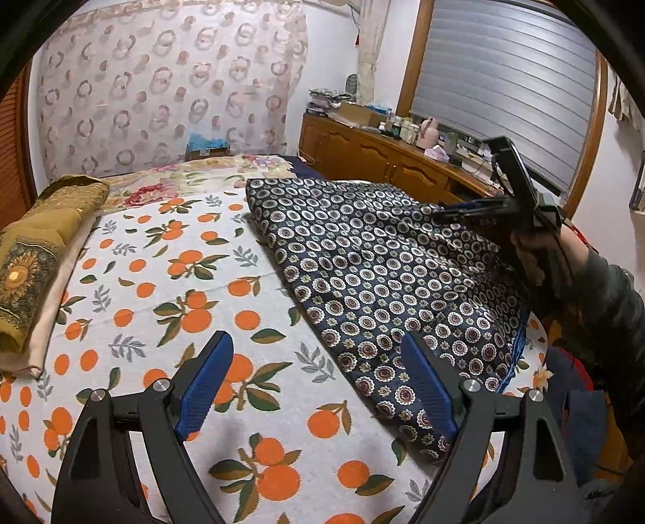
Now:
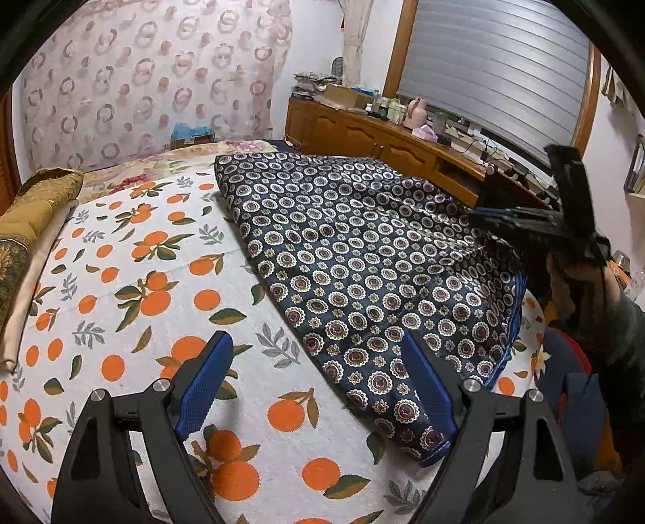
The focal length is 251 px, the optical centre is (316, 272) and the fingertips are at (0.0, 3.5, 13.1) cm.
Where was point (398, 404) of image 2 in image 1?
[420, 413]
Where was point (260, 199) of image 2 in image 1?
[294, 226]
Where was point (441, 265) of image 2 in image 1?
[456, 292]
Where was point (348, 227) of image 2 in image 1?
[373, 254]
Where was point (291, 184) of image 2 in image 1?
[320, 211]
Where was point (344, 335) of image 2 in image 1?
[374, 354]
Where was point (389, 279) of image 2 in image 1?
[410, 305]
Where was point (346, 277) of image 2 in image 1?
[373, 303]
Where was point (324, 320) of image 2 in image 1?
[357, 341]
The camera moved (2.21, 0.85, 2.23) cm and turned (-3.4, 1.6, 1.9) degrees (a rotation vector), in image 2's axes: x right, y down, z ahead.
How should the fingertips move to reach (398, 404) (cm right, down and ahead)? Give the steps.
Match in image 1: (420, 413)
Lens distortion: too large to triangulate
Estimated depth ≈ 12.6 cm
Right of the camera ≈ 4.8 cm
Down from the camera ≈ 7.7 cm
From the fingertips = (right, down, depth) - fingertips = (4.8, 7.7, 12.6) - (0.0, 3.5, 13.1) = (4.8, 4.2, -0.5) cm
Would closing now pinch that exact spot? no
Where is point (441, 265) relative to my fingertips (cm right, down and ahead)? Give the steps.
Match in image 1: (456, 292)
Lens distortion: too large to triangulate
Estimated depth ≈ 22.0 cm
Right of the camera ≈ 12.0 cm
Down from the camera ≈ -0.6 cm
From the fingertips = (right, down, depth) - fingertips = (12.0, -0.6, 22.0) - (0.0, 3.5, 13.1) = (12.0, -4.1, 8.9) cm
Would closing now pinch that exact spot? no
